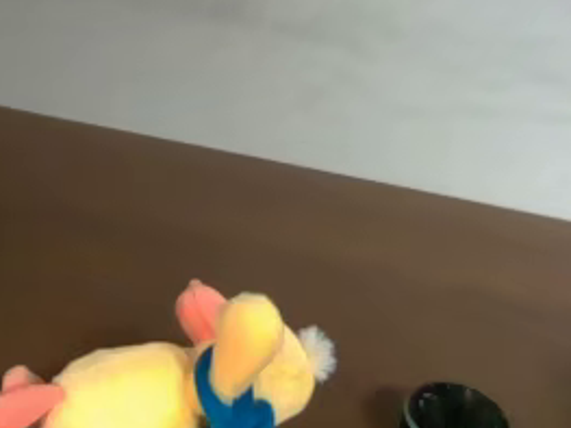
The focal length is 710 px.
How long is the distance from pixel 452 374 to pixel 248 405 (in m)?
0.169

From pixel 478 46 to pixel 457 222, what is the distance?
14.1cm

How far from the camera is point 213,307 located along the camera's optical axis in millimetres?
303

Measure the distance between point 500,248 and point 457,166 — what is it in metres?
0.094

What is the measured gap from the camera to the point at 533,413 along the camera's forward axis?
379 mm

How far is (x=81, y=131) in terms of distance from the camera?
636 mm

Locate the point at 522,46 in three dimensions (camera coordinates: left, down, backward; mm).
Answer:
(-186, -131, -563)

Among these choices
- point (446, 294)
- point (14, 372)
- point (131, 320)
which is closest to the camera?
point (14, 372)

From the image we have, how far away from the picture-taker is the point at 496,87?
57.9cm

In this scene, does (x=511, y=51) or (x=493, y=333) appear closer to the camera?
(x=493, y=333)

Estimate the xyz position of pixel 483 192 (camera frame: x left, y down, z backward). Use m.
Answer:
(-0.171, -0.018, -0.616)

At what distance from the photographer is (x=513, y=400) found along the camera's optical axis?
0.388 m

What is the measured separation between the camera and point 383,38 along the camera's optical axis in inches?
22.76

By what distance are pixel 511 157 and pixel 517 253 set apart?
9.6 cm

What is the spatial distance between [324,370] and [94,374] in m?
0.104

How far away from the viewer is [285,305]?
439mm

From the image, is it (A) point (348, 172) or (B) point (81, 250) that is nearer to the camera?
(B) point (81, 250)

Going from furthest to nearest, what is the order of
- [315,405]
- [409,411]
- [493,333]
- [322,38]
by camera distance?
[322,38], [493,333], [315,405], [409,411]

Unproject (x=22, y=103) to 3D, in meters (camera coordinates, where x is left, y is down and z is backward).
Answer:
(0.244, -0.102, -0.655)

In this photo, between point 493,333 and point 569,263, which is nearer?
point 493,333

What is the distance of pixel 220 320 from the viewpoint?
0.258 metres

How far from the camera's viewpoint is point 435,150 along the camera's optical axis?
60.8cm

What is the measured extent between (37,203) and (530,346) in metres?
0.350
